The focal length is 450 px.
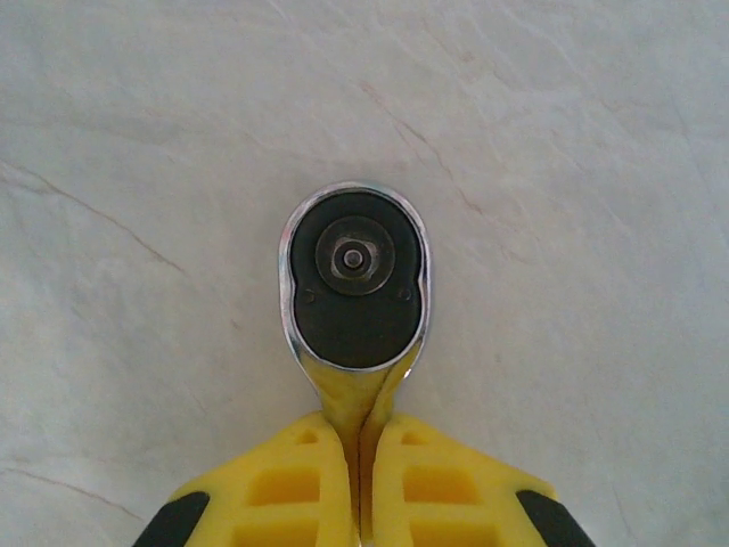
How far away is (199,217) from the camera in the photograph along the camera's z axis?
0.290 ft

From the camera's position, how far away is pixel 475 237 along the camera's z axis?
0.304ft

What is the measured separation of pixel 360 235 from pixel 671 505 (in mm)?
96

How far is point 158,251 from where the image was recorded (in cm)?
8.9

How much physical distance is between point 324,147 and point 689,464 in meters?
0.109

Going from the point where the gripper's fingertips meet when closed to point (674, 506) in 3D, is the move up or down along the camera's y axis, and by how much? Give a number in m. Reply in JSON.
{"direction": "down", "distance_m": 0.019}

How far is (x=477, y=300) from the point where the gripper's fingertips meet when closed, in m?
0.039

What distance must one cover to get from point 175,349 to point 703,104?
0.396 feet

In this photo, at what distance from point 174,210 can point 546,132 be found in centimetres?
7.7

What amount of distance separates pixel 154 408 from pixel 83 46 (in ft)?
0.237

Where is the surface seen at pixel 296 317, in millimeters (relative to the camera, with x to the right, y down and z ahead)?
(-11, 8, 84)

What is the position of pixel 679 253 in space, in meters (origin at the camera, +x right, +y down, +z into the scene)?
(0.070, -0.005, 0.096)

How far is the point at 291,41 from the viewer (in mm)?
86

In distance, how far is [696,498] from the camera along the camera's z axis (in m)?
0.103

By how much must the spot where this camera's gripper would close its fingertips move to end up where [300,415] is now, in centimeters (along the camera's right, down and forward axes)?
(-1.3, -0.6, 0.1)

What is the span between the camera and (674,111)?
92 mm

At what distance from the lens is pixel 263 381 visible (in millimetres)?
93

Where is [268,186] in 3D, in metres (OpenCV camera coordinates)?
(-0.018, -0.018, 0.089)

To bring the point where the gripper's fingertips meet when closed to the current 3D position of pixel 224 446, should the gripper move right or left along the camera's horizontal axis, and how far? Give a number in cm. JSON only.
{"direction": "left", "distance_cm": 2.9}

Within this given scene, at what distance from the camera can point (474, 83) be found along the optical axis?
8.9 centimetres

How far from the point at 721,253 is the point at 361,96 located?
0.085 m

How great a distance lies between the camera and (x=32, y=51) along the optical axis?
3.27 inches
